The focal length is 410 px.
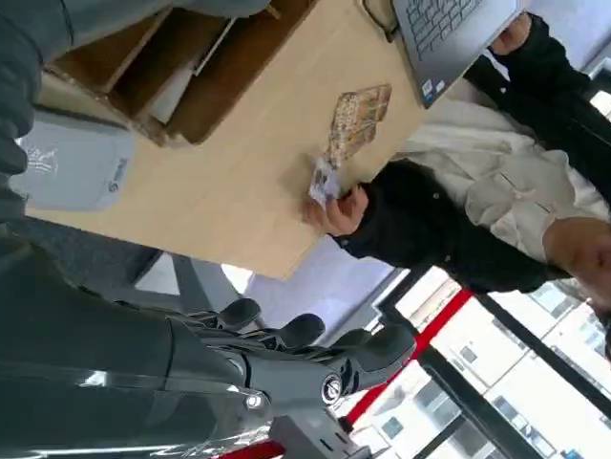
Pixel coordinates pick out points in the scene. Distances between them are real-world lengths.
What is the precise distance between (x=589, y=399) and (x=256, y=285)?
2415 mm

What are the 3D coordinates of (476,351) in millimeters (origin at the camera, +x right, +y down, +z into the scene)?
(1380, 984, 3309)

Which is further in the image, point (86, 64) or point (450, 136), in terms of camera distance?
point (450, 136)

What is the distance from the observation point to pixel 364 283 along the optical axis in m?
3.23

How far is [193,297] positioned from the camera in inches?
58.68

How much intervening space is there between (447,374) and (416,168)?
2.89 m

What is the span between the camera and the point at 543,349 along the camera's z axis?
303.0 centimetres

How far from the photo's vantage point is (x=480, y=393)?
3.20 metres

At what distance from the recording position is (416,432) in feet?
11.29

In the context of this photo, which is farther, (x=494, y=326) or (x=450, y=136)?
(x=494, y=326)

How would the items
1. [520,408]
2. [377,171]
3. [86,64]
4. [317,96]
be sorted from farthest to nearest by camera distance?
[520,408] > [377,171] > [317,96] > [86,64]

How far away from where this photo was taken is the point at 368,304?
3.63 m

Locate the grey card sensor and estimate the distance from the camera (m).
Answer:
(73,167), 0.341 m

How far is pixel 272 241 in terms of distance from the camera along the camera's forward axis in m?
0.66

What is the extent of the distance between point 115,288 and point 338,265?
1.49m

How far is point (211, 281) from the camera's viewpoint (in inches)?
61.59

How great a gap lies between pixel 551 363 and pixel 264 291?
7.241ft

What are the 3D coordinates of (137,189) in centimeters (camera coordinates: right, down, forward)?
(-17.2, -4.1, 42.3)
